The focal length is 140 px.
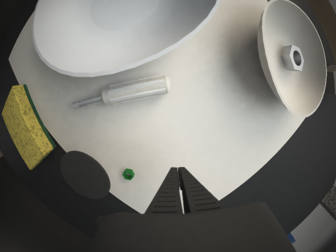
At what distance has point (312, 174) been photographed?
19.8cm

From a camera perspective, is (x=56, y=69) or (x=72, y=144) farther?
(x=72, y=144)

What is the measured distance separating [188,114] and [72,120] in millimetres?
138

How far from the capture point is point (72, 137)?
0.475ft

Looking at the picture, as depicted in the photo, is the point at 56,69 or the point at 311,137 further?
the point at 311,137

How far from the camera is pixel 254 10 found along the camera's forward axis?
0.337ft

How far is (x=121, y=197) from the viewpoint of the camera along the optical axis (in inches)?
6.87

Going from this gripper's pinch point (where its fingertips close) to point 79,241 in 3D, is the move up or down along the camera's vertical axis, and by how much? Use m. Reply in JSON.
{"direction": "down", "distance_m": 0.415}

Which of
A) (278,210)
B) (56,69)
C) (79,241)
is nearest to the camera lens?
(56,69)

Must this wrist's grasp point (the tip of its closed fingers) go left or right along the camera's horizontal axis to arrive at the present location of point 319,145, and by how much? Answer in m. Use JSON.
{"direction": "right", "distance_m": 0.340}

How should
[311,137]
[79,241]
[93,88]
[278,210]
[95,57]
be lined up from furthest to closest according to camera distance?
[79,241] > [278,210] > [311,137] > [93,88] > [95,57]

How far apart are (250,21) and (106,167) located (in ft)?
0.85

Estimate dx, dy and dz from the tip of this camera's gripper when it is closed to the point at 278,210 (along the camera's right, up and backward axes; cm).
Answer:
(27.7, -17.9, -10.3)

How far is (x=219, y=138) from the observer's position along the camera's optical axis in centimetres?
15.1

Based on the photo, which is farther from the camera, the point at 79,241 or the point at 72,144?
the point at 79,241

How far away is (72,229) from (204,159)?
59.3cm

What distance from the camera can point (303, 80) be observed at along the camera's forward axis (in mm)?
117

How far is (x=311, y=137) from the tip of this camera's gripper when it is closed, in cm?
28.5

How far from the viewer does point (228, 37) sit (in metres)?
0.12

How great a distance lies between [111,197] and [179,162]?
0.12 meters

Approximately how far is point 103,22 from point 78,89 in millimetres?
80

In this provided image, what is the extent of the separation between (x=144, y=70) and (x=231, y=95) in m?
0.10

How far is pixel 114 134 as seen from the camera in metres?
0.14

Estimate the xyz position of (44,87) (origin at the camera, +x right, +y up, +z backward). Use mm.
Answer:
(-165, 51, -123)

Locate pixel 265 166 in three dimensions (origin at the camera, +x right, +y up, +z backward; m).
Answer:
(0.155, -0.063, -0.170)

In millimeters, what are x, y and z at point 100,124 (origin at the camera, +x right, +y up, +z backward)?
(-76, 2, -141)

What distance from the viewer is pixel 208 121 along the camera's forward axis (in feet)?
0.47
